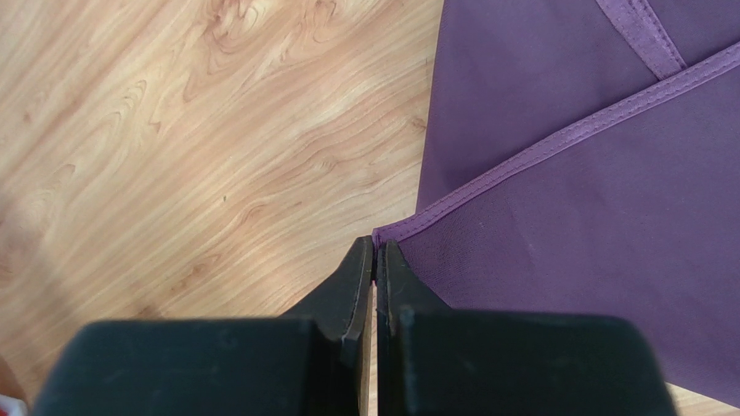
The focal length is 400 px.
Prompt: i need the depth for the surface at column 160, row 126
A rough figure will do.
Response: 10 inches

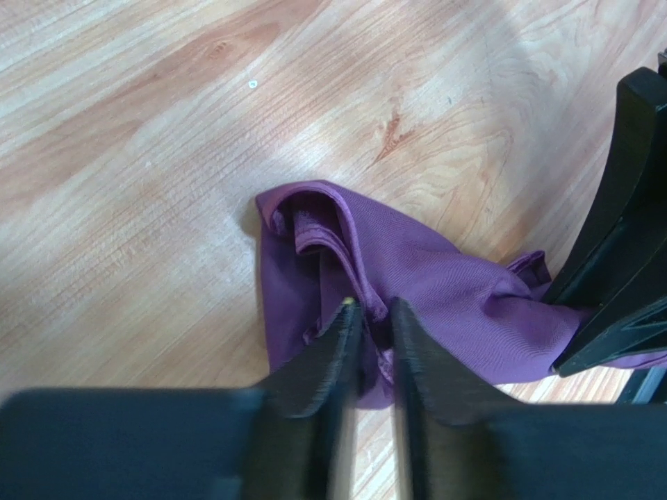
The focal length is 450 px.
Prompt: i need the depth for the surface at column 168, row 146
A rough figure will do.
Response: 6 inches

